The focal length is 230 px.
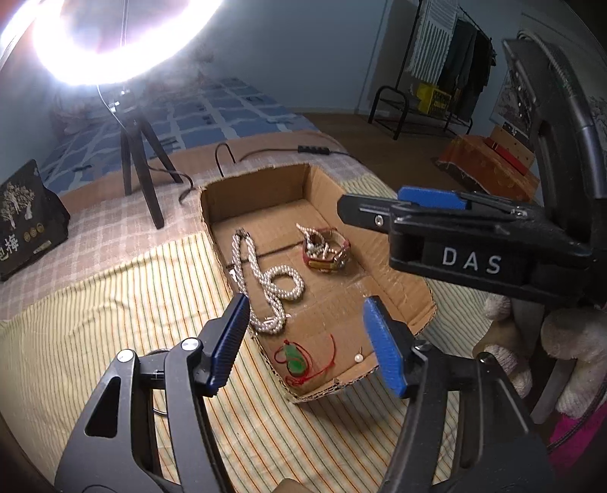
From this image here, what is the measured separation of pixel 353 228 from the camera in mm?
293

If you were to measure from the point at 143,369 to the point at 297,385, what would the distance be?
158 mm

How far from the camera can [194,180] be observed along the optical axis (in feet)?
1.22

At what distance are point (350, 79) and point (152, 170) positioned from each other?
186.5 cm

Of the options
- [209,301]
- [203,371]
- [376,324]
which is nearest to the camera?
[203,371]

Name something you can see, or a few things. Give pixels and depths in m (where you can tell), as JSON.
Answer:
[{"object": "pearl earring", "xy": [357, 357], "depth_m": 0.204}, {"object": "black pouch", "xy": [23, 228]}, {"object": "pearl necklace", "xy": [271, 288]}, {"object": "open cardboard box", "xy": [402, 288], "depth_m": 0.244}, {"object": "metal ring", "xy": [159, 412]}, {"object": "tripod", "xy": [140, 178], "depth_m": 0.260}]

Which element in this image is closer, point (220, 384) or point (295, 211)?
point (220, 384)

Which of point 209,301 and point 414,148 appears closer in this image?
point 209,301

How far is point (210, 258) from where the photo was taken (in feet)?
0.88

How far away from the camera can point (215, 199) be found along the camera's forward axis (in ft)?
0.93

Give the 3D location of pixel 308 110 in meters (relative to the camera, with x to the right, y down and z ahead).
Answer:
(0.033, -1.053, 1.701)

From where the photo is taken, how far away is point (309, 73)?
1.44 metres

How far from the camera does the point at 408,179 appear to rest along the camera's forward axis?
1.21 m

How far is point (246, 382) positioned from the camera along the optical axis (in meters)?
0.18

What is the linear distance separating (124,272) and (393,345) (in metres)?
0.30

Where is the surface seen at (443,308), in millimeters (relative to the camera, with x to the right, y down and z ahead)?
(191, 94, 271)

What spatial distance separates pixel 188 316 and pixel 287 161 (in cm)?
34.0

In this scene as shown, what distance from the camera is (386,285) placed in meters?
0.27
